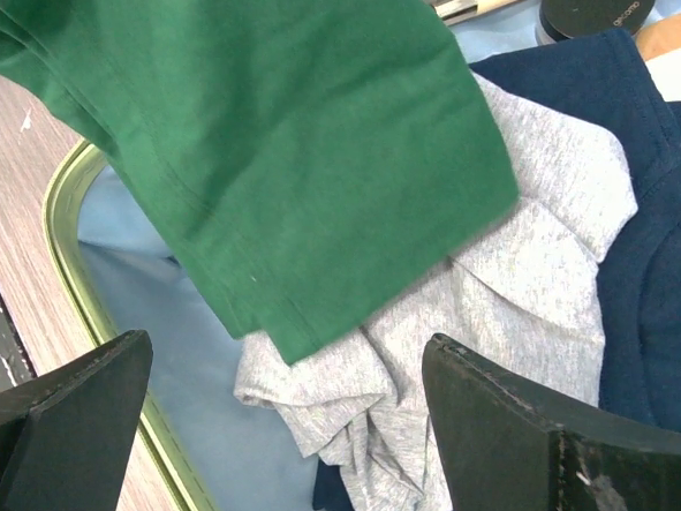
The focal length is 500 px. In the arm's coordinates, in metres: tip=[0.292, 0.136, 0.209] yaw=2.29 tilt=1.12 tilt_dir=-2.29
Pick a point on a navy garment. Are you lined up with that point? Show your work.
Navy garment: at (674, 277)
Going straight down, the gripper lands at: (349, 368)
Error right in the picture ≈ 0.170 m
Error up in the picture ≈ 0.044 m
Picture right, in the arm's axes = (cos(yaw), sin(yaw)) = (cos(2.29), sin(2.29)) = (-0.659, 0.752)
Picture up, in the arm's axes = (-sin(yaw), cos(yaw)) = (-0.752, -0.659)
Move = error right × picture right + error up × picture up = 0.170 × (-0.659, 0.752) + 0.044 × (-0.752, -0.659) = (-0.145, 0.099) m
Goal = tip + move = (0.292, 0.136) + (-0.145, 0.099) = (0.147, 0.235) m
Length of the move = √((-0.145)² + 0.099²) = 0.176 m
Lined up (within 0.02 m)? 0.176 ≥ 0.02, so no
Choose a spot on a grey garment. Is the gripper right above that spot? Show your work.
Grey garment: at (478, 312)
Going straight down, the gripper lands at: (349, 368)
Error right in the picture ≈ 0.070 m
Error up in the picture ≈ 0.027 m
Picture right, in the arm's axes = (cos(yaw), sin(yaw)) = (cos(2.29), sin(2.29)) = (-0.659, 0.752)
Picture up, in the arm's axes = (-sin(yaw), cos(yaw)) = (-0.752, -0.659)
Move = error right × picture right + error up × picture up = 0.070 × (-0.659, 0.752) + 0.027 × (-0.752, -0.659) = (-0.066, 0.035) m
Goal = tip + move = (0.292, 0.136) + (-0.066, 0.035) = (0.226, 0.171) m
Length of the move = √((-0.066)² + 0.035²) = 0.075 m
Lined up (within 0.02 m)? 0.075 ≥ 0.02, so no
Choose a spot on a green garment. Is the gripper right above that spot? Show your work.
Green garment: at (271, 150)
Going straight down, the gripper lands at: (349, 368)
Error right in the picture ≈ -0.016 m
Error up in the picture ≈ 0.085 m
Picture right, in the arm's axes = (cos(yaw), sin(yaw)) = (cos(2.29), sin(2.29)) = (-0.659, 0.752)
Picture up, in the arm's axes = (-sin(yaw), cos(yaw)) = (-0.752, -0.659)
Move = error right × picture right + error up × picture up = -0.016 × (-0.659, 0.752) + 0.085 × (-0.752, -0.659) = (-0.053, -0.068) m
Goal = tip + move = (0.292, 0.136) + (-0.053, -0.068) = (0.239, 0.068) m
Length of the move = √((-0.053)² + (-0.068)²) = 0.086 m
Lined up (within 0.02 m)? 0.086 ≥ 0.02, so no
